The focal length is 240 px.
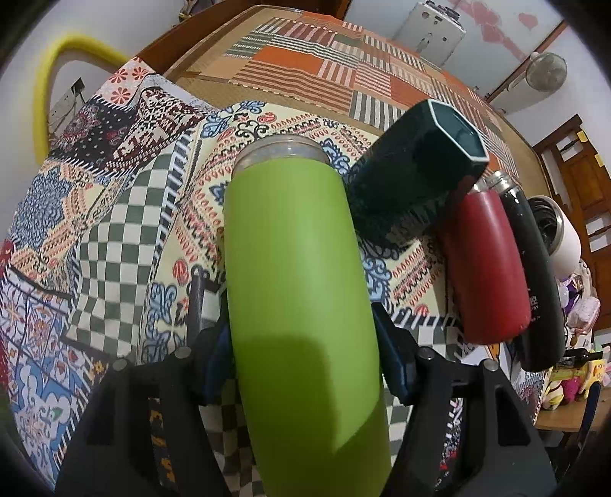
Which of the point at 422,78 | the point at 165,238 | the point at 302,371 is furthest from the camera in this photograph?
the point at 422,78

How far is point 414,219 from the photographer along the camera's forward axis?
0.13 m

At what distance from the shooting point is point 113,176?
215mm

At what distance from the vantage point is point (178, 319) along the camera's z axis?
0.10 m

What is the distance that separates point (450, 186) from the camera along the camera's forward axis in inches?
3.99

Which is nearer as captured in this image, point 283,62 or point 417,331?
point 417,331

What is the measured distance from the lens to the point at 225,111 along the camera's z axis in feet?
0.57

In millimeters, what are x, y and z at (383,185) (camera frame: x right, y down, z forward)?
(43, -33, 123)

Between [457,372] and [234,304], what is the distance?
8.6 centimetres

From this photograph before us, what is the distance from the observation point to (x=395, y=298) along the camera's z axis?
14.9 cm

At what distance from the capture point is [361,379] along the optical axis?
7.0 centimetres

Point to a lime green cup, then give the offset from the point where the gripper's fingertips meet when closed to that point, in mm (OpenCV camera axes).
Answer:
[298,275], offset (-2, -25, -53)

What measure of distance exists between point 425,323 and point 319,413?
4.70 inches

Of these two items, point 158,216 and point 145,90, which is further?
point 145,90

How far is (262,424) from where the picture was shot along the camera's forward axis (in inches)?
2.52

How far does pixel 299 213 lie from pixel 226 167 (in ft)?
0.30

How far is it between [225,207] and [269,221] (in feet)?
0.10

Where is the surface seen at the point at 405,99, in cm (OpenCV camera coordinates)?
(29.0, -42.4, 54.1)
